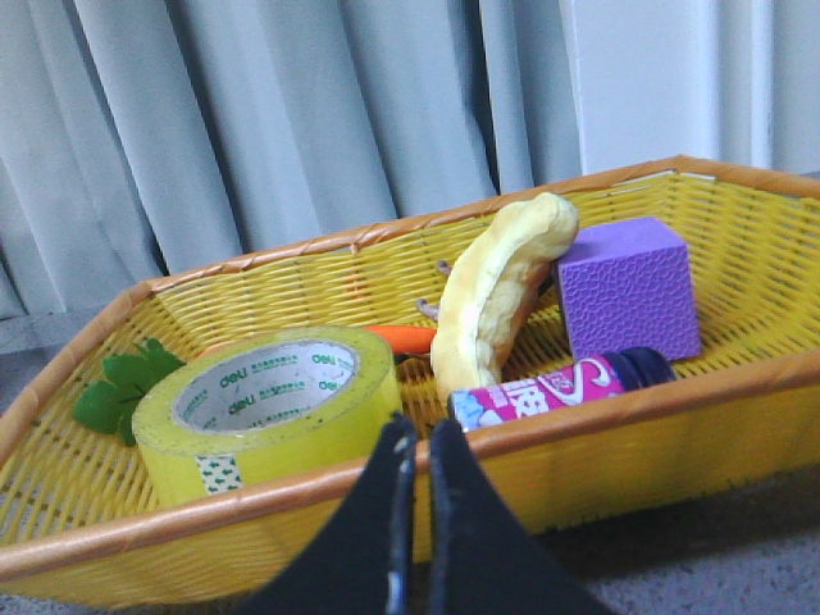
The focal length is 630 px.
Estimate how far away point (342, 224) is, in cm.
62.3
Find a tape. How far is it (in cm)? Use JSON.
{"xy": [283, 402], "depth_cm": 31.4}
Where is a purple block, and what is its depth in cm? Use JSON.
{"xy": [624, 276], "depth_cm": 30.1}
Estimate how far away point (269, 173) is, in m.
0.61
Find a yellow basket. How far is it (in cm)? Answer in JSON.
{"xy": [90, 538], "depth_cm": 17.8}
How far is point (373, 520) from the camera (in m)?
0.08
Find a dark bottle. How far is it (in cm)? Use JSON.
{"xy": [607, 374], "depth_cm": 22.4}
